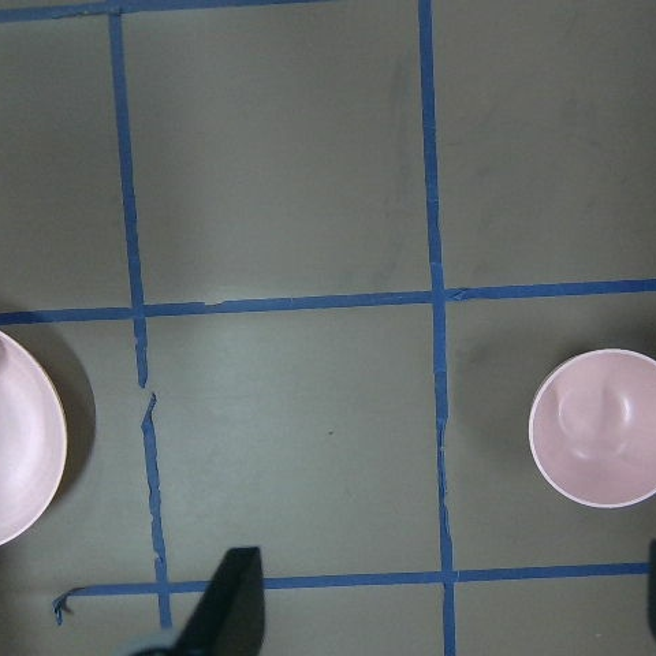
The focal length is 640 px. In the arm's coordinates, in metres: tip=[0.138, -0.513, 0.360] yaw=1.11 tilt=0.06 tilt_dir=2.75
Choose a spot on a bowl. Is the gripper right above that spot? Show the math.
Bowl: pixel (610, 417)
Where the gripper would land: (425, 381)
Gap right in the image ≈ 0.152 m
Gap up in the image ≈ -0.034 m
Image right, in the arm's axes = (cos(yaw), sin(yaw)) = (cos(1.11), sin(1.11)) = (0.445, 0.896)
Image up, in the arm's axes = (-sin(yaw), cos(yaw)) = (-0.896, 0.445)
Move = gap right * image right + gap up * image up = 0.152 * (0.445, 0.896) + (-0.034) * (-0.896, 0.445) = (0.098, 0.121) m
Target = tip + move = (0.138, -0.513) + (0.098, 0.121) = (0.236, -0.392) m
Distance to move = sqrt(0.098^2 + 0.121^2) = 0.156 m
Lined up (within 0.02 m)? 0.156 >= 0.02, so no
